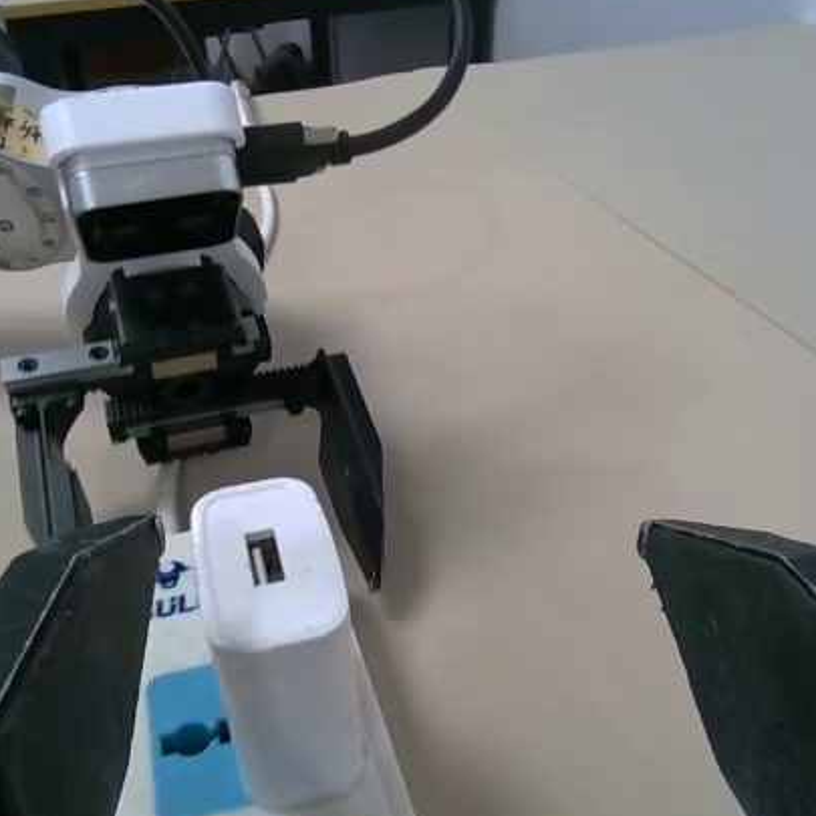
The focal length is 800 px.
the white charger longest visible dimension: 6.8 centimetres
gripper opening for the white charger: 2.5 centimetres
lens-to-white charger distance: 15.9 centimetres
